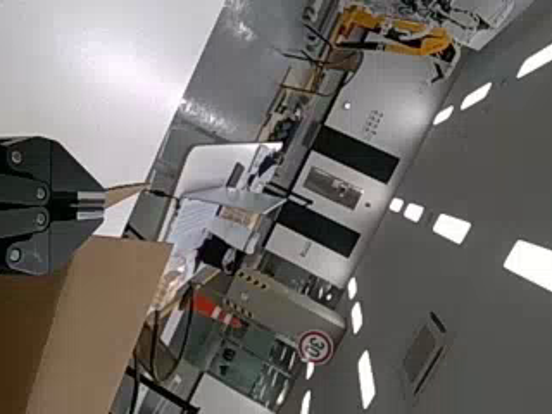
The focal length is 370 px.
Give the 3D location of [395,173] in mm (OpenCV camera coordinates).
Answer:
(3194, -903, 10211)

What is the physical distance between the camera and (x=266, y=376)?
11877mm

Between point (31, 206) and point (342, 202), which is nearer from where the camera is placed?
point (31, 206)

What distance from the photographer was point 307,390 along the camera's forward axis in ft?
28.083

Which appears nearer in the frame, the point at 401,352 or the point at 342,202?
the point at 401,352

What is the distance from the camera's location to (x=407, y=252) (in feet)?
21.149

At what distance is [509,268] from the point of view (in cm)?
320.9

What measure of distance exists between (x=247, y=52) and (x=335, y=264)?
8275 mm

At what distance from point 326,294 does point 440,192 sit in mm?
5227

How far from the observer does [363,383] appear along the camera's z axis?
526.6cm

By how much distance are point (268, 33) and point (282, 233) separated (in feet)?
25.966

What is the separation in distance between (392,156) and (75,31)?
1050.6 cm

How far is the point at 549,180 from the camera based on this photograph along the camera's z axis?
11.296ft

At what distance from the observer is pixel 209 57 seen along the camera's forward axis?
99.93 inches

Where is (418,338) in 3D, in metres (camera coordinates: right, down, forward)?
(1.573, 1.471, 4.236)

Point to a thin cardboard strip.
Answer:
[123, 195]

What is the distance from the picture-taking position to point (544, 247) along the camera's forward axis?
2933 mm

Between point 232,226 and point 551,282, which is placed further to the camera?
point 551,282
